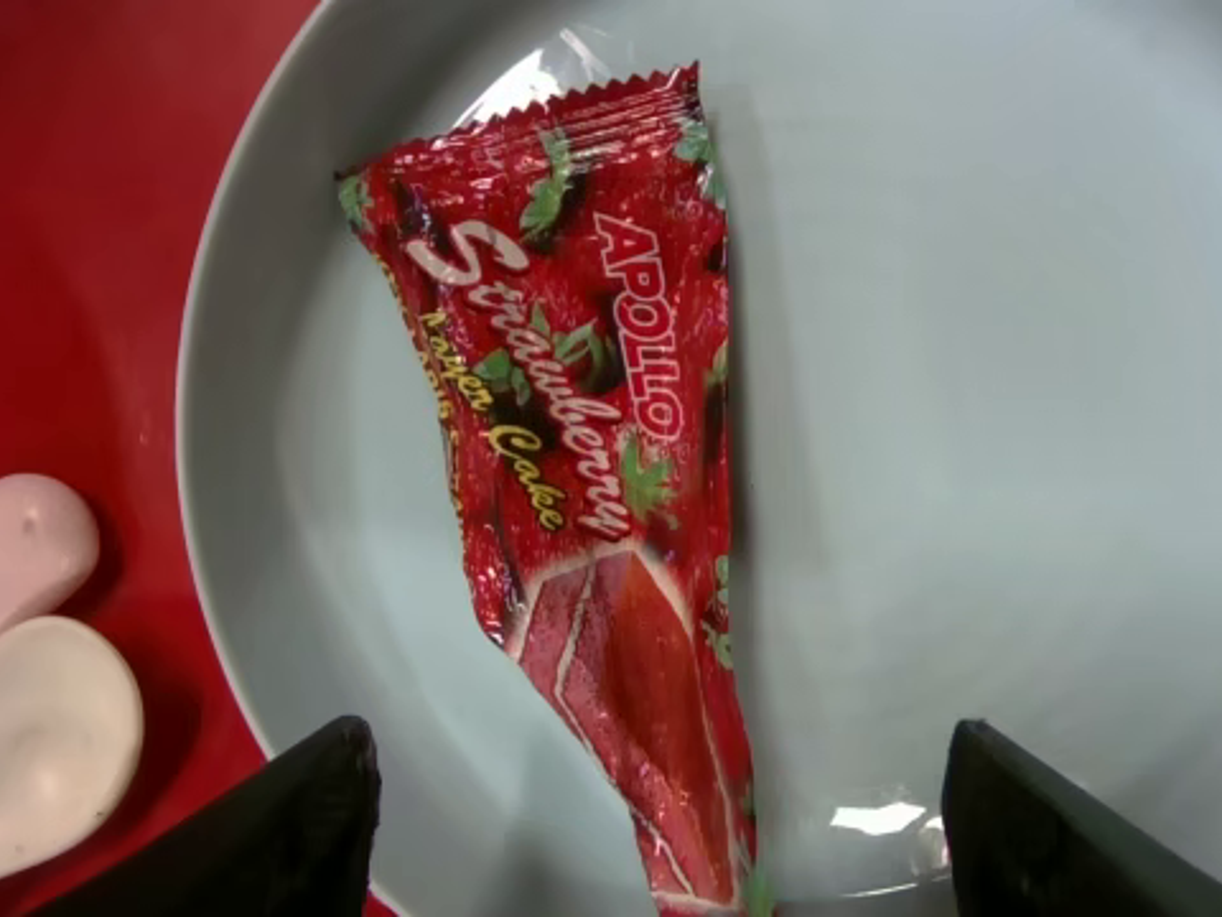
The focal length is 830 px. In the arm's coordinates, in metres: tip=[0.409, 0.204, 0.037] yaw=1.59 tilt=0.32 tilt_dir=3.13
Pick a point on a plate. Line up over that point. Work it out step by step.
Plate: at (1106, 212)
Going straight down, the gripper lands at: (657, 670)
Error right in the image ≈ 0.066 m
Error up in the image ≈ 0.068 m
Image right, in the arm's axes = (cos(yaw), sin(yaw)) = (cos(1.59), sin(1.59)) = (-0.019, 1.000)
Image up, in the arm's axes = (-sin(yaw), cos(yaw)) = (-1.000, -0.019)
Move = error right × image right + error up × image up = 0.066 × (-0.019, 1.000) + 0.068 × (-1.000, -0.019) = (-0.069, 0.065) m
Target = tip + move = (0.409, 0.204) + (-0.069, 0.065) = (0.340, 0.269) m
Distance to move = √((-0.069)² + 0.065²) = 0.095 m
Already lined up (within 0.02 m)? 0.095 ≥ 0.02, so no
